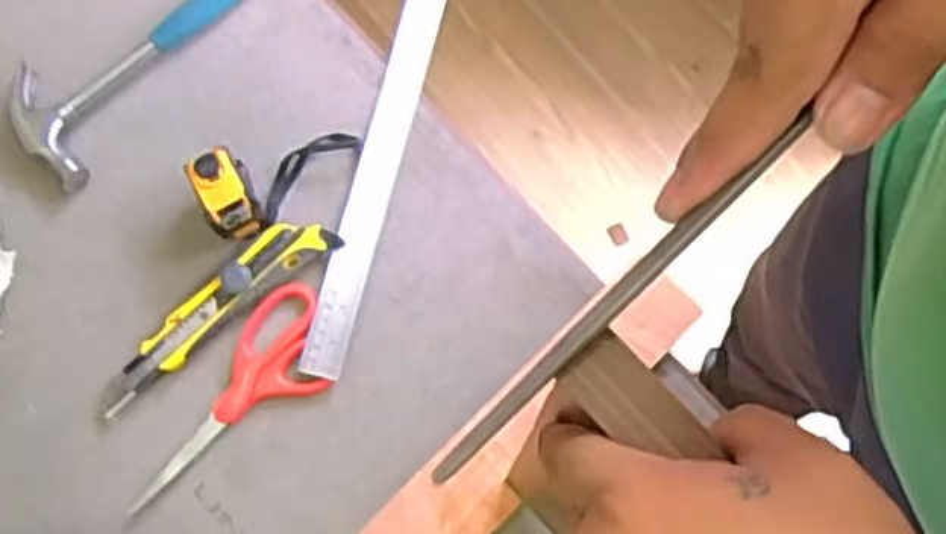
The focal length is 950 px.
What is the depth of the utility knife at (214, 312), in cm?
63.7
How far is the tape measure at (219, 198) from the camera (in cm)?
64.5
